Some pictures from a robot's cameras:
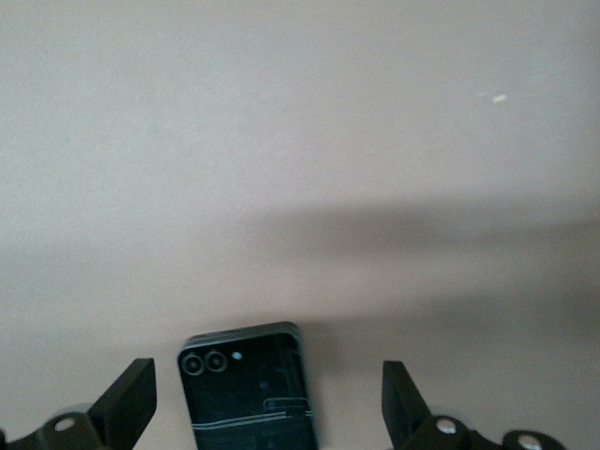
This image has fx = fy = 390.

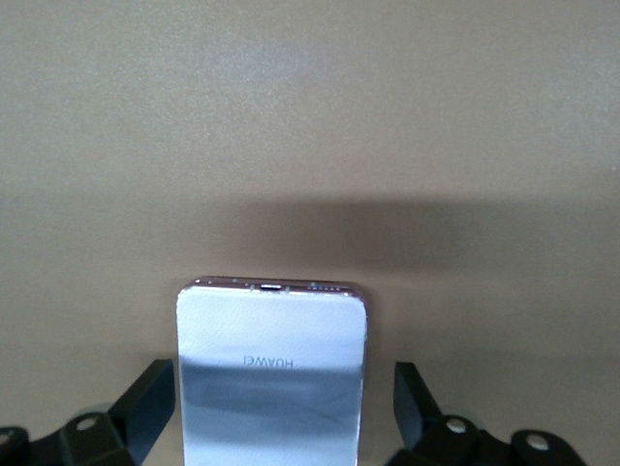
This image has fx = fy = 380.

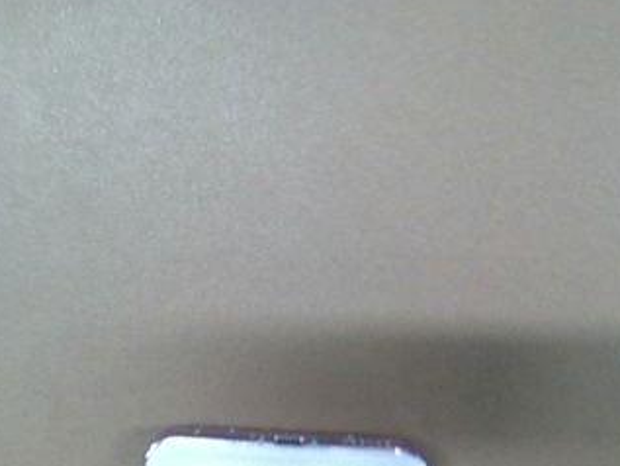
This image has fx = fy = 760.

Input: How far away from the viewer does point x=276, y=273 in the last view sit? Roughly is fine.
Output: 209 millimeters
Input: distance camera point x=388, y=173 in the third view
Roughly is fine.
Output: 208 millimeters
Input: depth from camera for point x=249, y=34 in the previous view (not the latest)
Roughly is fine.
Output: 141 millimeters
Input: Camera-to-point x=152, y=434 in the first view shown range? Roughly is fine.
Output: 240 millimeters
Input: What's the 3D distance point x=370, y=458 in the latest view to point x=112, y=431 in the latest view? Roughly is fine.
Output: 74 millimeters
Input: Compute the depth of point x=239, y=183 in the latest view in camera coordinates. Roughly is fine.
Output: 209 millimeters
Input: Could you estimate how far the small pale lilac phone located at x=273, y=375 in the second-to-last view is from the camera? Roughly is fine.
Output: 150 millimeters
